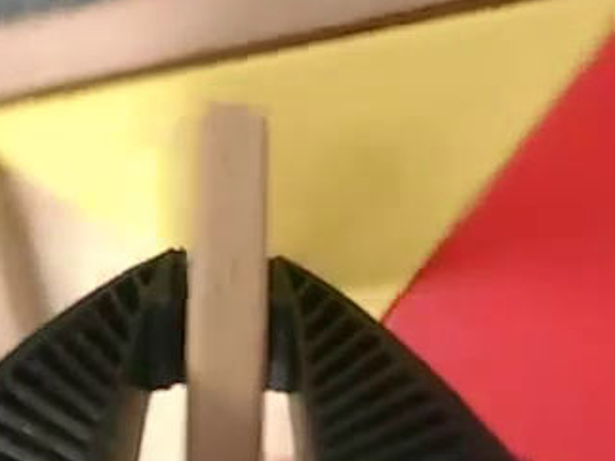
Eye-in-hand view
<question>How far from the red triangle near x=572, y=263 is the yellow triangle near x=400, y=138? [millimeters] Number only.</question>
<answer>31</answer>
<question>Which is closest to the camera between pixel x=35, y=195 and pixel x=246, y=309?</question>
<answer>pixel x=246, y=309</answer>
<question>What's the distance from my viewpoint to the yellow triangle near x=400, y=138? [millimeters] Number only.</question>
<answer>126</answer>
<question>Pixel x=124, y=444 is it farther from camera than the red triangle near x=572, y=263? (yes/no)</question>
<answer>no</answer>
<question>Need the farther of pixel x=423, y=61 and pixel x=12, y=284 from the camera.</question>
<answer>pixel x=12, y=284</answer>
<question>What is the depth value of pixel x=212, y=132? [millimeters] Number only.</question>
<answer>116</answer>
